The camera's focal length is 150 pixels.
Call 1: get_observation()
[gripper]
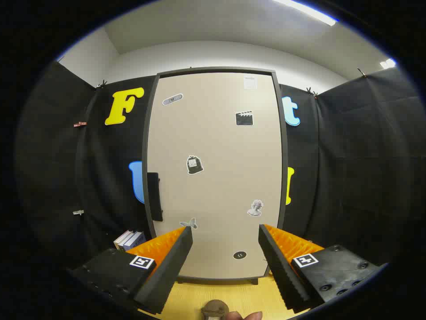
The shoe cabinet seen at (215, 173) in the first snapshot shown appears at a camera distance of 36.0 cm.
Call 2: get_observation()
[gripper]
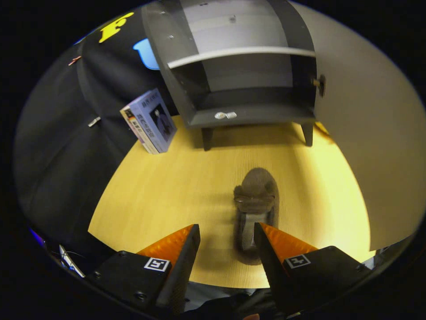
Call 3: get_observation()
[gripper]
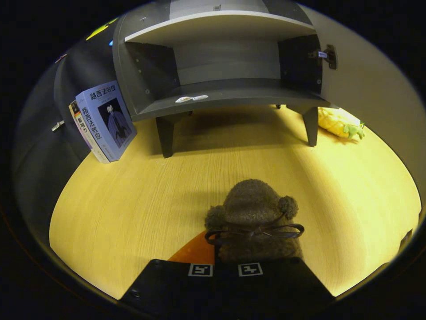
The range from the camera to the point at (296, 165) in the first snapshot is 90.7 cm.
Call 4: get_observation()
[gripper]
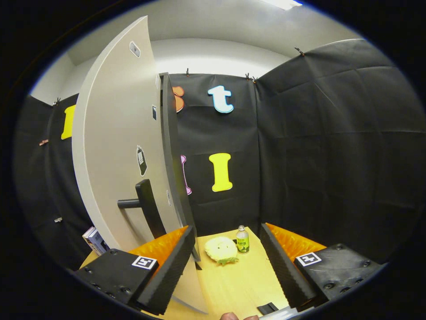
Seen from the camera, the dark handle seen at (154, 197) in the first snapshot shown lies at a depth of 37.1 cm.
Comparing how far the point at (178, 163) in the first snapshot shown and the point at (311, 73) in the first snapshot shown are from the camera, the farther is the point at (311, 73) in the first snapshot shown.
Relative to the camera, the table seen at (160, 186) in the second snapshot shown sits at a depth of 43.1 cm.
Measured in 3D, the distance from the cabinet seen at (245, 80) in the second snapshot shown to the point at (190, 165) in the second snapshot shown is 44.1 cm.
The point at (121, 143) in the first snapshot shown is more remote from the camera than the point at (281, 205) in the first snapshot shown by 46.2 cm.
